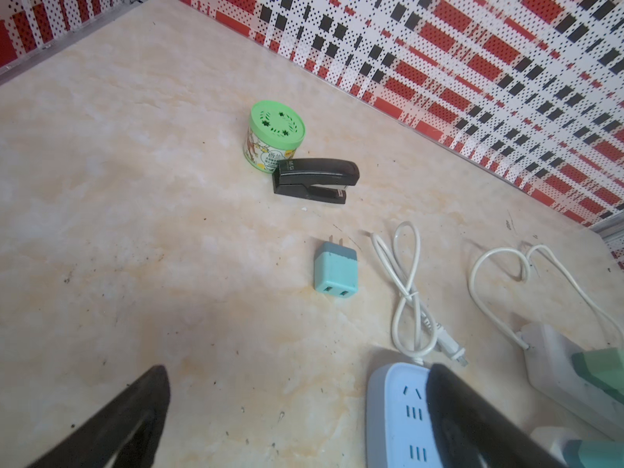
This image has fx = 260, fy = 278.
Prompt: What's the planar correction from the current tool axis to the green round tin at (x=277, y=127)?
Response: Left by 2.0 cm, then up by 5.1 cm.

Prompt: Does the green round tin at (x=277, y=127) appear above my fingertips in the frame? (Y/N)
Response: Y.

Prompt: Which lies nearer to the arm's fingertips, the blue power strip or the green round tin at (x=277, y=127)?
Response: The blue power strip.

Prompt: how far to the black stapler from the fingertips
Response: Roughly 24.3 cm.

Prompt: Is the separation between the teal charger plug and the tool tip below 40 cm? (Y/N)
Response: Y.

